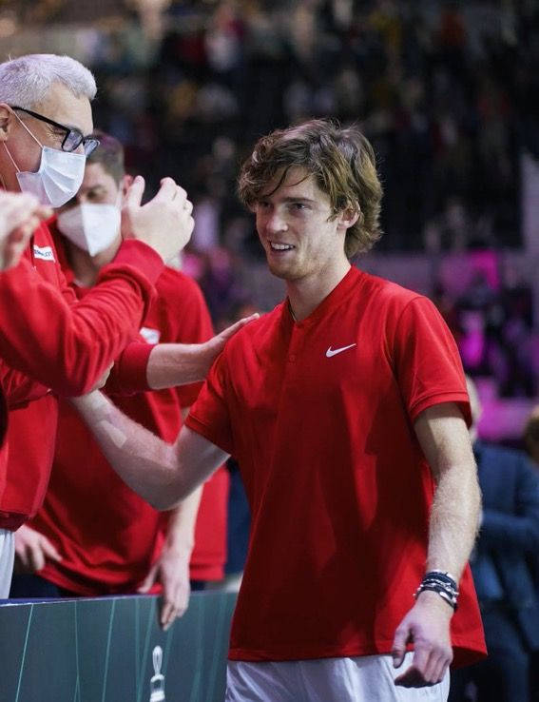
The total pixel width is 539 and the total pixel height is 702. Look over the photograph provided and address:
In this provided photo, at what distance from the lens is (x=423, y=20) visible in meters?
29.3

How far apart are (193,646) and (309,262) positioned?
6.84ft

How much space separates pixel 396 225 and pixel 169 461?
20.3m

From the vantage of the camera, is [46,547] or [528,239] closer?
[46,547]

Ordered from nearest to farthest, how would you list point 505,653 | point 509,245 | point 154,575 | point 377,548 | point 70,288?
point 377,548, point 70,288, point 154,575, point 505,653, point 509,245

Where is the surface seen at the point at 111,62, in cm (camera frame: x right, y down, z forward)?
(-222, -407, 3447)

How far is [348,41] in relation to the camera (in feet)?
98.2

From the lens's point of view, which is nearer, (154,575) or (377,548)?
(377,548)

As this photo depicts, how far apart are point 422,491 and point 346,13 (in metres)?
26.0

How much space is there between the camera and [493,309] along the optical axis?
22.4 m

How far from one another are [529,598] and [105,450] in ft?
16.2

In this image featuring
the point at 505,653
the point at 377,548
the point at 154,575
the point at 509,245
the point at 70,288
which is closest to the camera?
the point at 377,548

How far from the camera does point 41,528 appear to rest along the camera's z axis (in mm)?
7977

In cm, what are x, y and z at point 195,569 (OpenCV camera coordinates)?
(-27, 81, 905)

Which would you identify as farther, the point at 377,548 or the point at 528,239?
the point at 528,239

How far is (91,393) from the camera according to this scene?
21.6 feet

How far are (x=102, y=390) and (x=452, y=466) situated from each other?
2.04 m

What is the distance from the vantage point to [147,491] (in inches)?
255

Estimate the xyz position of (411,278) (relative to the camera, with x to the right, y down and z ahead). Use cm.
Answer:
(142, -73, 2447)

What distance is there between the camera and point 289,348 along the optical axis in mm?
5887

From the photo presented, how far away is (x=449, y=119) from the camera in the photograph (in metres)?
27.2

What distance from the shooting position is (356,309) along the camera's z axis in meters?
5.80

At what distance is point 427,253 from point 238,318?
28.9 ft
